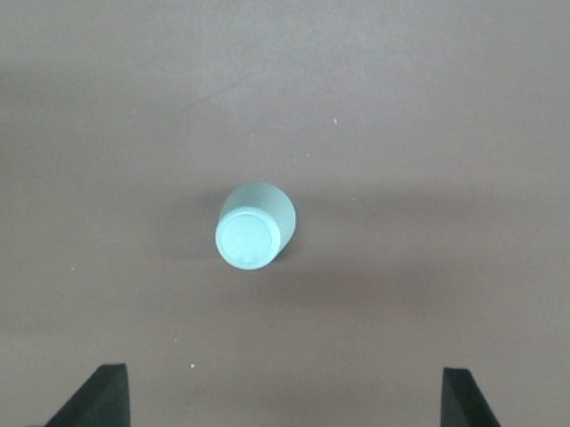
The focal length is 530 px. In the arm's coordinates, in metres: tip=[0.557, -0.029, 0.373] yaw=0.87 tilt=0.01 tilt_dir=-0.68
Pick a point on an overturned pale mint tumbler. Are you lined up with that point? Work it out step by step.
Overturned pale mint tumbler: pixel (254, 225)
Spot straight below the gripper: (311, 199)
Error right in the picture ≈ -0.048 m
Error up in the picture ≈ -0.009 m
Picture right, in the arm's axes = (cos(yaw), sin(yaw)) = (cos(0.87), sin(0.87)) = (0.645, 0.764)
Picture up, in the arm's axes = (-sin(yaw), cos(yaw)) = (-0.764, 0.645)
Move = error right × picture right + error up × picture up = -0.048 × (0.645, 0.764) + (-0.009) × (-0.764, 0.645) = (-0.024, -0.042) m
New position = tip + move = (0.557, -0.029) + (-0.024, -0.042) = (0.533, -0.071) m
Length of the move = √((-0.024)² + (-0.042)²) = 0.048 m
Lined up (within 0.02 m)? 0.048 ≥ 0.02, so no
